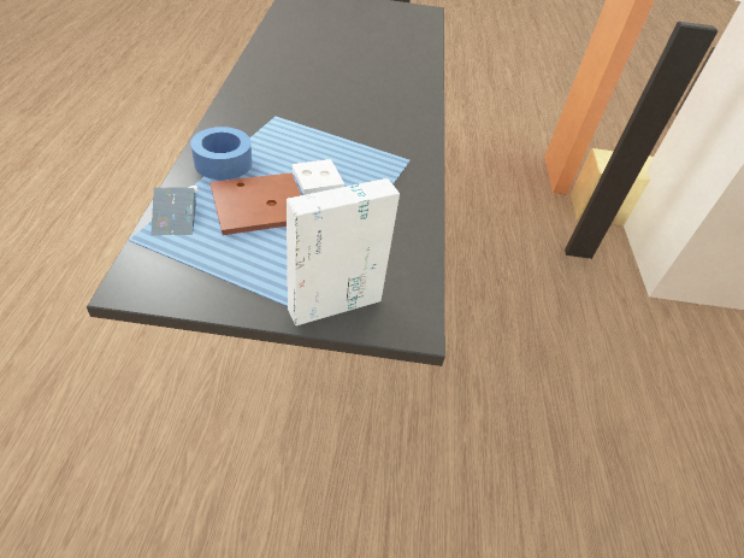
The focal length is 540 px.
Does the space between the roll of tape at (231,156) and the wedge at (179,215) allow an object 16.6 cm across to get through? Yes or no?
no
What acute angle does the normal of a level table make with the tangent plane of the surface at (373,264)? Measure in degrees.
roughly 0°
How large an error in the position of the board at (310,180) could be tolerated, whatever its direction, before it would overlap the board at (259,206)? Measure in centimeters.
roughly 0.8 cm
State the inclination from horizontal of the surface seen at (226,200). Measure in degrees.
roughly 0°
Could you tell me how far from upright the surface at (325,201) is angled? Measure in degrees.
roughly 89°
